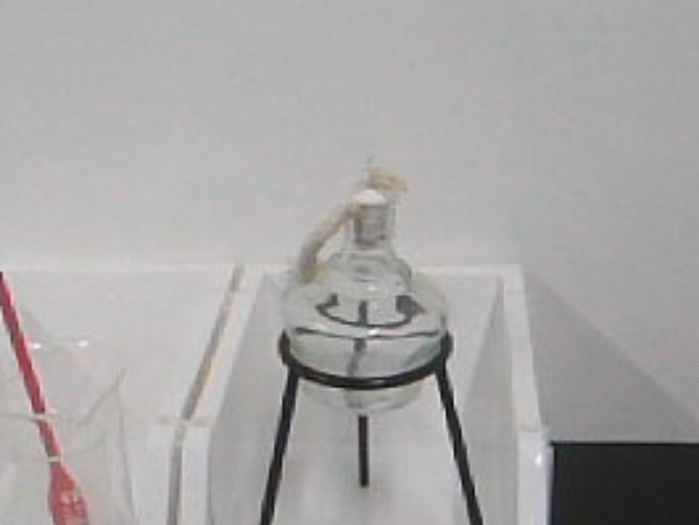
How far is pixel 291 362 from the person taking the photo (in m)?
0.59

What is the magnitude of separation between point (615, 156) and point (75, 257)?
30.6cm

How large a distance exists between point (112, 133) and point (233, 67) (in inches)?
3.06

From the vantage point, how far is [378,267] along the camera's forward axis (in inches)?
22.72

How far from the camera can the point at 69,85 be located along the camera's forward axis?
69.3cm

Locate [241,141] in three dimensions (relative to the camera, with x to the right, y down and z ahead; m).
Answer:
(-0.059, -0.066, 0.700)

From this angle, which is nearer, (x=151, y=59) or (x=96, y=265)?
(x=151, y=59)

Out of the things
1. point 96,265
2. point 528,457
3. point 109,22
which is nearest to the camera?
point 528,457

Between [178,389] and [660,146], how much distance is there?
0.28m

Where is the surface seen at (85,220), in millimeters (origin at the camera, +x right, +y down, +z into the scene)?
(-148, -24, 725)

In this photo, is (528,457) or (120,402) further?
(120,402)

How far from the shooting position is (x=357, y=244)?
0.57 m

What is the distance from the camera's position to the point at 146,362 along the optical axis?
2.367 feet

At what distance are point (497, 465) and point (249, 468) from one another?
122mm

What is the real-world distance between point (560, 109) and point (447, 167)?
0.221 feet

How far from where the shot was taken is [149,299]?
73.1cm

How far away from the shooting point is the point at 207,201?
2.351 feet

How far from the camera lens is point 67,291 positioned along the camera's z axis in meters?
0.73

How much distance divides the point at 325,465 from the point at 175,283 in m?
0.13

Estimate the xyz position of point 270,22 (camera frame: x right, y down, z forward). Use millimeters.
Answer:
(-41, -125, 672)

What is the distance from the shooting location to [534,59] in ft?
2.20

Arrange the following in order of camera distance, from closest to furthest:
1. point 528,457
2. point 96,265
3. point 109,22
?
point 528,457, point 109,22, point 96,265

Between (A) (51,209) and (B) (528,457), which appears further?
(A) (51,209)
